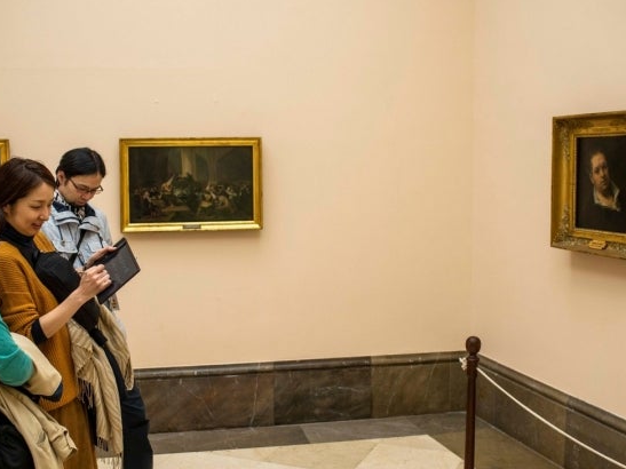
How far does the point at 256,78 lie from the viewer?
8224mm

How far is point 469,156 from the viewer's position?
8738 millimetres

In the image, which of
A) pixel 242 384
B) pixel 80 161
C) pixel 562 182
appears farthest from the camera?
pixel 242 384

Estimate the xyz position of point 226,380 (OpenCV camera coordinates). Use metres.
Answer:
(-0.82, 1.37, 8.33)

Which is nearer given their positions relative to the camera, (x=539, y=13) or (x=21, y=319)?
(x=21, y=319)

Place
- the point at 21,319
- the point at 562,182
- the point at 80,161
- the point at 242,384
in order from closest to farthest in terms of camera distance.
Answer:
the point at 21,319 < the point at 80,161 < the point at 562,182 < the point at 242,384

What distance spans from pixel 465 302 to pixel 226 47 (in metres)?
3.40

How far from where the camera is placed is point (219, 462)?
7.43 metres

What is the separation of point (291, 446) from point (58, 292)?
3688mm

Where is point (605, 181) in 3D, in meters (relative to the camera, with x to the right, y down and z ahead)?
(2.12, -0.38, 6.46)

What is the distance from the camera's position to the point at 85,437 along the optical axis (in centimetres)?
489

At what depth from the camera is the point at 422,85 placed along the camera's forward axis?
8.57 metres

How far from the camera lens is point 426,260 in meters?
8.73

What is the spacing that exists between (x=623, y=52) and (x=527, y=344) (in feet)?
8.83

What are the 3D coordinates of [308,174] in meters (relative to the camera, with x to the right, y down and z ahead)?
(-0.04, -0.56, 8.39)

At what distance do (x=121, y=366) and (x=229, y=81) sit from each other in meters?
3.48

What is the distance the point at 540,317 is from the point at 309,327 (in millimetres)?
2180

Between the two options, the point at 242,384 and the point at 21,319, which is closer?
the point at 21,319

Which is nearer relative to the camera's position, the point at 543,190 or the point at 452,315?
the point at 543,190

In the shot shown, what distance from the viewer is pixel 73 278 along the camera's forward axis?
4709 millimetres

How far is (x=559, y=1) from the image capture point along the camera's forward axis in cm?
717

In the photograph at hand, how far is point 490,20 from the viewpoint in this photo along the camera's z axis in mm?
8298

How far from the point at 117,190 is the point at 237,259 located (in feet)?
4.14
